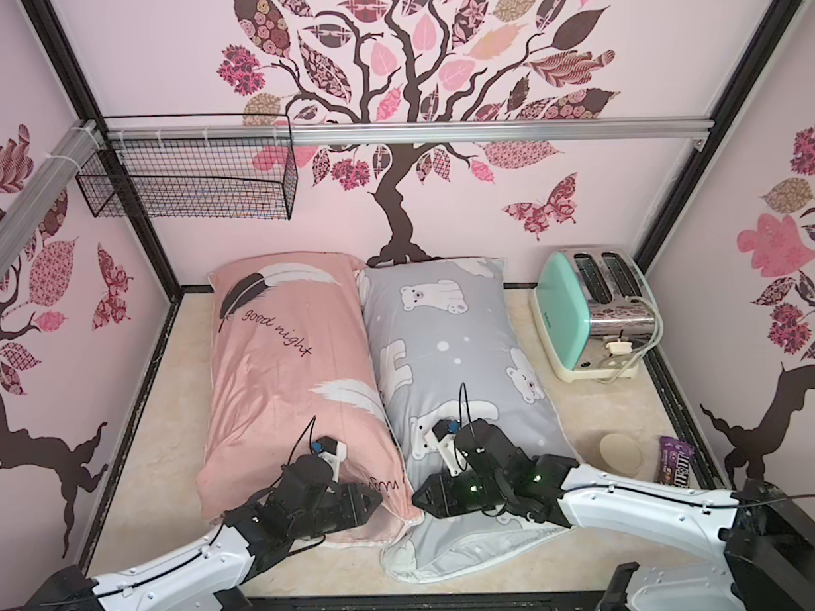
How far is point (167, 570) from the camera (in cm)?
50.6
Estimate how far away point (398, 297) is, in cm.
101.4
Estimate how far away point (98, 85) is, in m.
0.884
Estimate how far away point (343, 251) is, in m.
1.207
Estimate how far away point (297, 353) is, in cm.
91.9
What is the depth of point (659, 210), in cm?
111.5
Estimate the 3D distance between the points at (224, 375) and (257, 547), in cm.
40.9
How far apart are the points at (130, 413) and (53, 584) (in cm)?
67.3
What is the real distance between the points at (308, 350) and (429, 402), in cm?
24.9
